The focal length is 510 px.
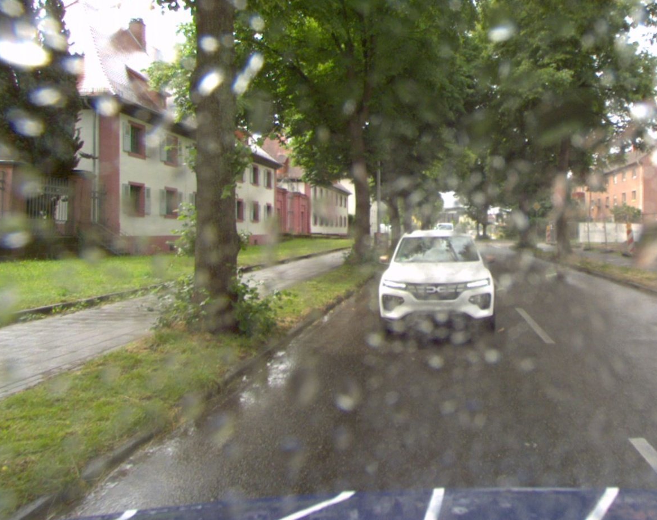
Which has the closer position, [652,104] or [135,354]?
[135,354]

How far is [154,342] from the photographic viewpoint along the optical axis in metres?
6.92

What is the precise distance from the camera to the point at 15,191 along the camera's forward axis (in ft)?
68.4

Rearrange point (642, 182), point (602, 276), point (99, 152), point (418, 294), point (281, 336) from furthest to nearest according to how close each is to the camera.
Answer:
point (642, 182), point (99, 152), point (602, 276), point (281, 336), point (418, 294)

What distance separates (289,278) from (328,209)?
5200 cm

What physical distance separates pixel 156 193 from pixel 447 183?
132 ft

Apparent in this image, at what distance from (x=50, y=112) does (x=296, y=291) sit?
48.0ft

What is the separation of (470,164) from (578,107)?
5213cm

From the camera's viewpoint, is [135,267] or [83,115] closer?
[135,267]

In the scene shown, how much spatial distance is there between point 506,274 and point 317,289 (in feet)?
22.8

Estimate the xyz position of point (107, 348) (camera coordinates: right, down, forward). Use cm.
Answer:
(-271, 112, 752)

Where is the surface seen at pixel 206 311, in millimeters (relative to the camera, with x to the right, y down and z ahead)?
(-1364, 609, 6748)

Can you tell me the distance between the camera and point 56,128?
2243 cm

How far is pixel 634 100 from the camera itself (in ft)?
56.8

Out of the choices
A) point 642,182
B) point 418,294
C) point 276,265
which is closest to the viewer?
point 418,294

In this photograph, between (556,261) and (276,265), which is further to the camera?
(556,261)

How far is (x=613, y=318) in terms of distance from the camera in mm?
8478

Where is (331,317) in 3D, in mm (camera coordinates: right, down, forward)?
(176, 1070, 9828)

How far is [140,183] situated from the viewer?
1109 inches

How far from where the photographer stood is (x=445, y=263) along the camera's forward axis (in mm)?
8106

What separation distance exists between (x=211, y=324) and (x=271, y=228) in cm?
3998

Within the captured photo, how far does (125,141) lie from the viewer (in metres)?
26.8

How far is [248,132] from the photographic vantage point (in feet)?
53.8
